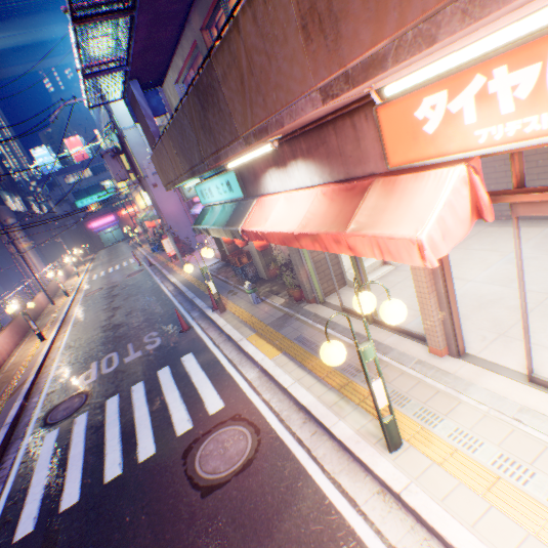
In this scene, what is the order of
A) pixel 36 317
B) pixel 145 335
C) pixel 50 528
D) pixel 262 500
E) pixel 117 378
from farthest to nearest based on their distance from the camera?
pixel 36 317 > pixel 145 335 > pixel 117 378 > pixel 50 528 > pixel 262 500

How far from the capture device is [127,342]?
12.1m

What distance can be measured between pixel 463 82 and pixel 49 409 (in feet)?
38.7

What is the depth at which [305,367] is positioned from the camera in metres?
6.56

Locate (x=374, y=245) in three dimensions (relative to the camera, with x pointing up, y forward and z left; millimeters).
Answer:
(330, 3922, -1185)

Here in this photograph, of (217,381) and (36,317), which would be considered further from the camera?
(36,317)

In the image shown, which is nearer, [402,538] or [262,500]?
[402,538]

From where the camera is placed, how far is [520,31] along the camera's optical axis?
2097 millimetres

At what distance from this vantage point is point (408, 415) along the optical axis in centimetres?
468

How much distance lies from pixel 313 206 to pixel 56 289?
31.5 m

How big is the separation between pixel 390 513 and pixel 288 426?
2.13 meters

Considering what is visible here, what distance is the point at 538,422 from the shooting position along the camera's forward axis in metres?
3.93

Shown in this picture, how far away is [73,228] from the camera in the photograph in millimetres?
64361

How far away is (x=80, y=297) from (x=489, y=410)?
87.3 ft

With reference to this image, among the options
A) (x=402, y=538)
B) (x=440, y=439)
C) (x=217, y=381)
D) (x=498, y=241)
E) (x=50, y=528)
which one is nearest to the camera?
(x=402, y=538)

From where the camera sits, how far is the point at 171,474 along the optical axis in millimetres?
5443

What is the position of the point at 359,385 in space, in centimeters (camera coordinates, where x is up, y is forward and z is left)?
(-192, 555, -145)

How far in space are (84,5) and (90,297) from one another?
2053cm

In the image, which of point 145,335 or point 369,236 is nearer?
point 369,236

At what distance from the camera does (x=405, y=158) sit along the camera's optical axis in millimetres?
3869

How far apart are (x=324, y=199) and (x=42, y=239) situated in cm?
5299

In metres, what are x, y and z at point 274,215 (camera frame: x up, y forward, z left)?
(1.15, 6.60, 0.01)

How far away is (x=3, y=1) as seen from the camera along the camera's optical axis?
32.3 meters
